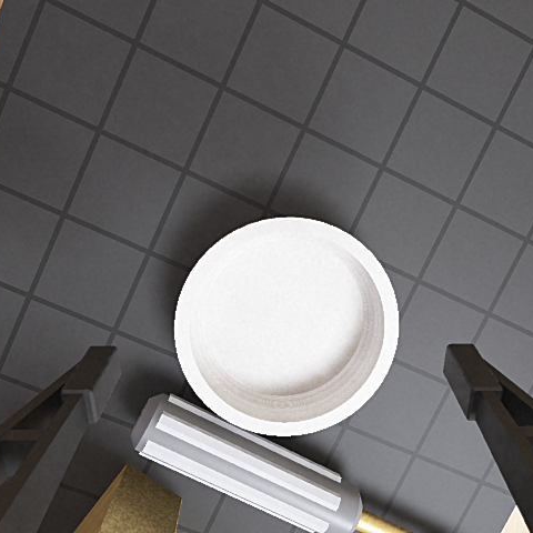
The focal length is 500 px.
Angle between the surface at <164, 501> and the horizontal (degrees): 90
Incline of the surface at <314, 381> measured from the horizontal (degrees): 1
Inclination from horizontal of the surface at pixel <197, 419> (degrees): 67
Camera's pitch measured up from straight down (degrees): 9
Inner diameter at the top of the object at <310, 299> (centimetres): 6
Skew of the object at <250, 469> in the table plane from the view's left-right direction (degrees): 29
